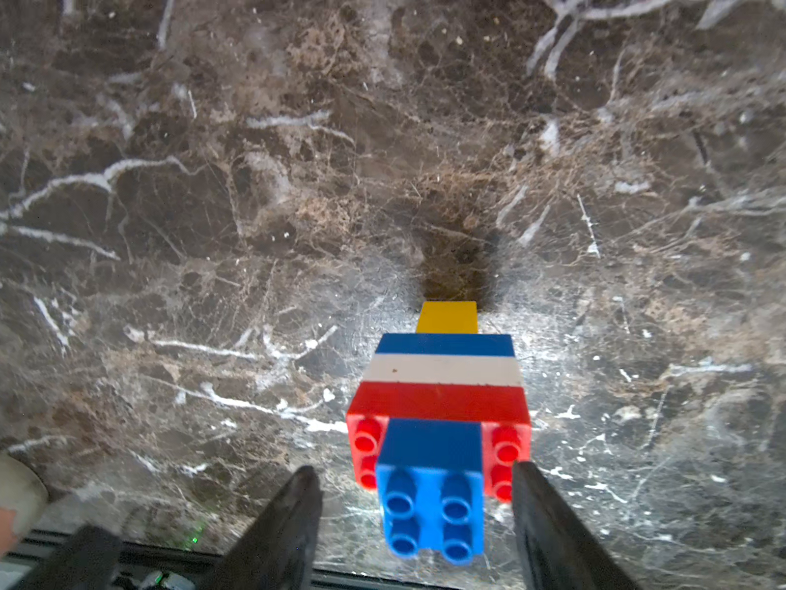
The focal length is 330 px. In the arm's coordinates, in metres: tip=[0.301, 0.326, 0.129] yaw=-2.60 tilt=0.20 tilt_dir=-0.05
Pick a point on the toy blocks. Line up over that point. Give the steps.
Toy blocks: pixel (443, 388)
Spot straight below the gripper: (419, 478)
Error right in the picture ≈ 0.003 m
Error up in the picture ≈ 0.005 m
Picture right, in the arm's axes = (cos(yaw), sin(yaw)) = (cos(-2.60), sin(-2.60)) = (-0.857, -0.516)
Picture up, in the arm's axes = (-sin(yaw), cos(yaw)) = (0.516, -0.857)
Move = error right × picture right + error up × picture up = 0.003 × (-0.857, -0.516) + 0.005 × (0.516, -0.857) = (0.000, -0.006) m
Goal = tip + move = (0.301, 0.326) + (0.000, -0.006) = (0.301, 0.320) m
Length of the move = √(0.000² + (-0.006)²) = 0.006 m
Lined up already (within 0.02 m)? 0.006 < 0.02, so yes
